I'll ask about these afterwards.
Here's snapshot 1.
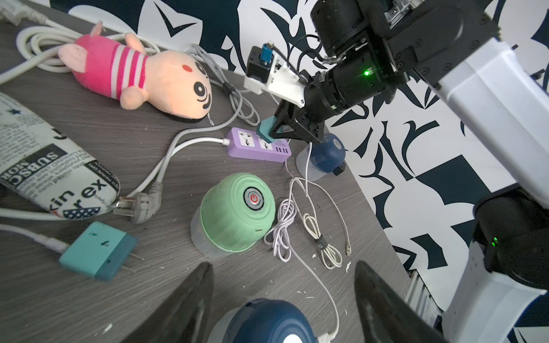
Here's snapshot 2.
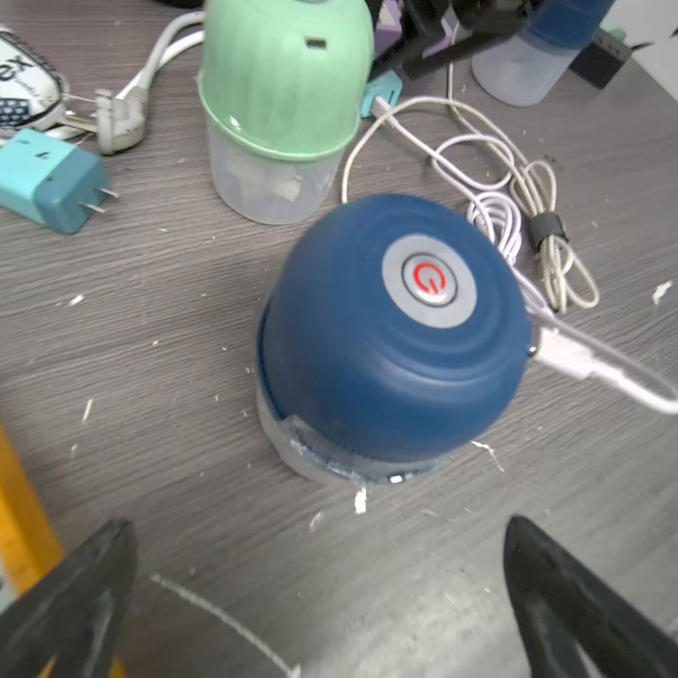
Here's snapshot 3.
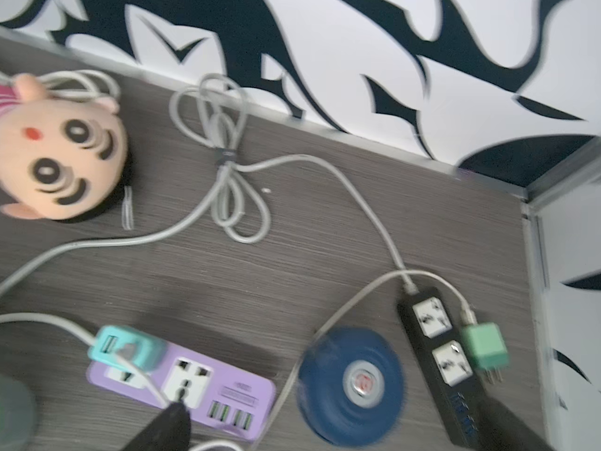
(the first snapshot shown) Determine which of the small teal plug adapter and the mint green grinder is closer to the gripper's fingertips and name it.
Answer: mint green grinder
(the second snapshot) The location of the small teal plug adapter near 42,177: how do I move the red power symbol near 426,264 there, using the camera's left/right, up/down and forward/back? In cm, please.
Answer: left by 17.3 / up by 5.5 / forward by 8.5
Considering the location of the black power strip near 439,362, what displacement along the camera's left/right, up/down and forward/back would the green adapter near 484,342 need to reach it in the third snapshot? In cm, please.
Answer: left by 6.3 / down by 1.1 / back by 2.9
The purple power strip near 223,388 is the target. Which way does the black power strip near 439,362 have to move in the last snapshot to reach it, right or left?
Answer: left
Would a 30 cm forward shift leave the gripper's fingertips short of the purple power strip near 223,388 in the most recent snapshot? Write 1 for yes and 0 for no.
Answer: 0
